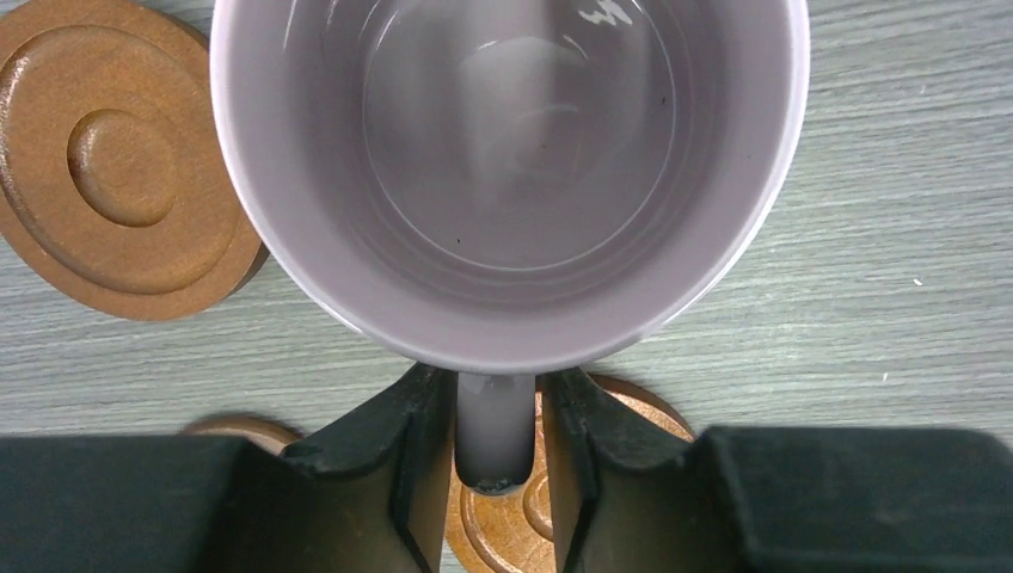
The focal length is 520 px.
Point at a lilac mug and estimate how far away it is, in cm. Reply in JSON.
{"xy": [508, 161], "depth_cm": 14.2}
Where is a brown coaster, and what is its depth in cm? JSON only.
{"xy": [124, 223], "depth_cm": 18.6}
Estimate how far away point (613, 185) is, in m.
0.133
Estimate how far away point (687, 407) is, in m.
0.196
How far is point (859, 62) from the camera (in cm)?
15.6
